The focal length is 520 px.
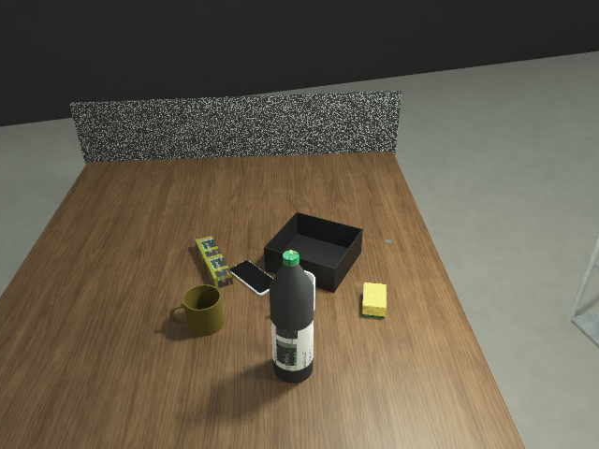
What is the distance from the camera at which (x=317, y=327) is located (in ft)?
4.081

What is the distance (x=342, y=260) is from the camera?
1.339 m

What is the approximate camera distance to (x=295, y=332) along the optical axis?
1.023 meters

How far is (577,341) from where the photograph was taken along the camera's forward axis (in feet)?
6.888

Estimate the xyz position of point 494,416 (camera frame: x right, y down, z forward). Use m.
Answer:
(0.384, 0.380, 1.044)

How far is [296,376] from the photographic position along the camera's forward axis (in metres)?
1.096

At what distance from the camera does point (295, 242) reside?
152.8 centimetres

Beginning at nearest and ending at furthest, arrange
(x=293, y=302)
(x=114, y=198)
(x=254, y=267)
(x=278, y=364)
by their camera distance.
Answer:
(x=293, y=302) < (x=278, y=364) < (x=254, y=267) < (x=114, y=198)

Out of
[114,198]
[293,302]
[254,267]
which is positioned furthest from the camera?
[114,198]

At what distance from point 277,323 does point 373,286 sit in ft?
1.211

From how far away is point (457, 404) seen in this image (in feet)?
3.500

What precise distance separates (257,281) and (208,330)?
0.218 metres

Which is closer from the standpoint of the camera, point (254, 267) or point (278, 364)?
point (278, 364)

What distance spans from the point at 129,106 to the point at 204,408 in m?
1.233

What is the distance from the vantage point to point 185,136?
6.400 feet

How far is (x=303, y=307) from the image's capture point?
39.13 inches

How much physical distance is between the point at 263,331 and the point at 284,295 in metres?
0.289

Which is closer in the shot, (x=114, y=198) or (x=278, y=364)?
(x=278, y=364)

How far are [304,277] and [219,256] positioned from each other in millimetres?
486

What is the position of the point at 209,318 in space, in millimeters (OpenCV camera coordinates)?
(-211, 219, 1194)

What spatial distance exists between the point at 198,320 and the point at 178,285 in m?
0.211

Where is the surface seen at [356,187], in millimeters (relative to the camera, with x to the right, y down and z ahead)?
(194, -127, 1801)
